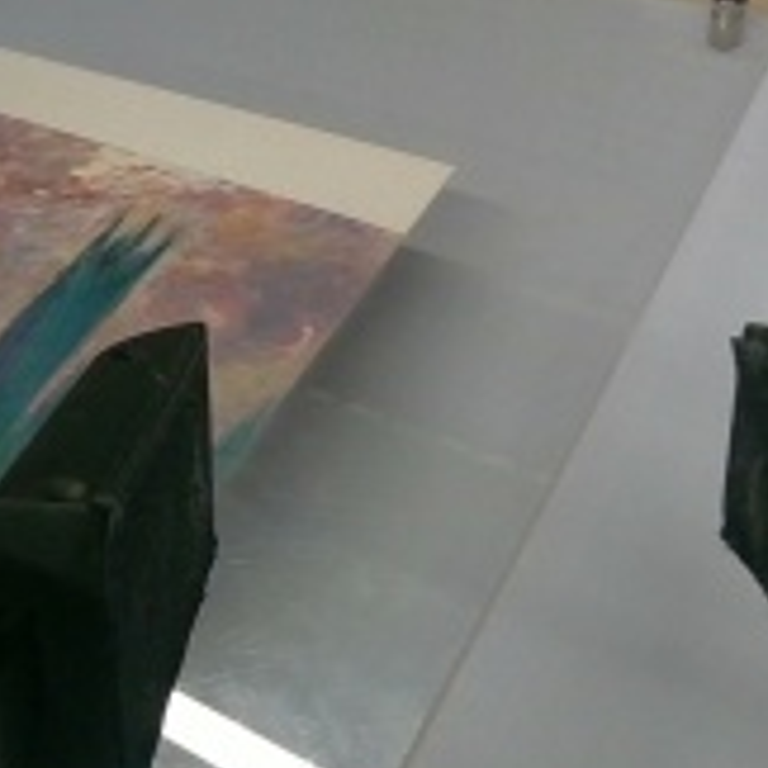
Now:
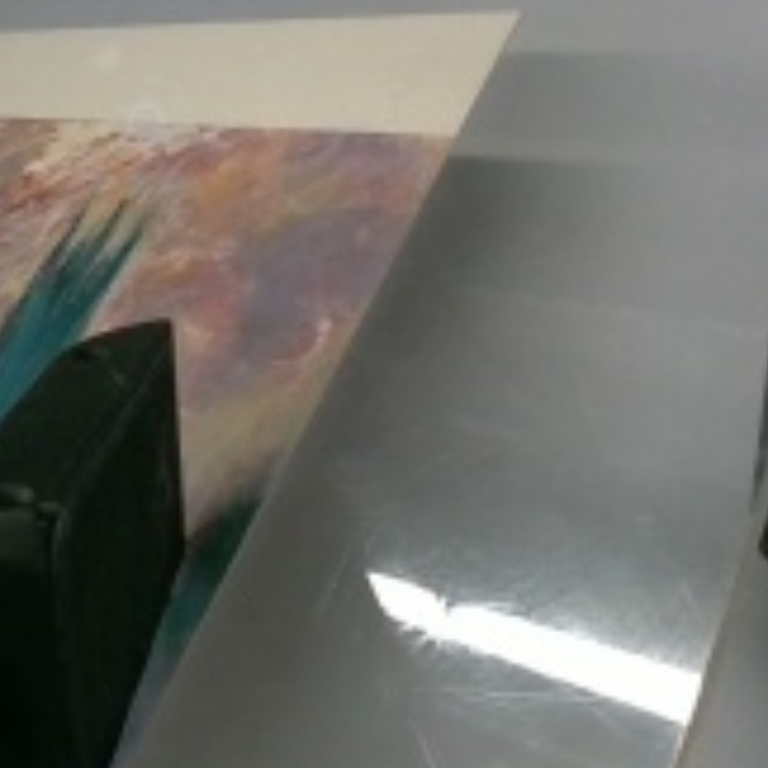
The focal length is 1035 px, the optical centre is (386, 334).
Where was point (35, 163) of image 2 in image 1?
[80, 170]
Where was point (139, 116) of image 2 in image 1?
[170, 158]
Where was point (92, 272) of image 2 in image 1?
[132, 259]
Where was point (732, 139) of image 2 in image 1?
[562, 278]
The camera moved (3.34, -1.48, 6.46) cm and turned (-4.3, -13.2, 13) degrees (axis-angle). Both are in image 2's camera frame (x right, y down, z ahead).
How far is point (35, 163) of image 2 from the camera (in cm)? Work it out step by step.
Same point in image 1: (80, 170)
Lens distortion: small
With the camera's turn undone = (80, 170) rotated by (4.3, 13.2, -13) degrees = (287, 143)
Shift in x = 287 - 35 = 252 px
Pixels from centre = 287 - 386 = -99 px
Depth = (focal length * move right - pixels from centre * move ahead) / shift = (1035 * 3.34 - (-99) * 6.46) / 252 = (3456.9 - (-639.54)) / 252 = 4096.44 / 252 = 16.3 cm
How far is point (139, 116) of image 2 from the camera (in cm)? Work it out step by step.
Same point in image 1: (170, 158)
Lens distortion: small
With the camera's turn undone = (170, 158) rotated by (4.3, 13.2, -13) degrees = (366, 109)
Shift in x = 366 - 139 = 227 px
Pixels from centre = 366 - 386 = -20 px
Depth = (focal length * move right - pixels from centre * move ahead) / shift = (1035 * 3.34 - (-20) * 6.46) / 227 = (3456.9 - (-129.2)) / 227 = 3586.1 / 227 = 15.8 cm
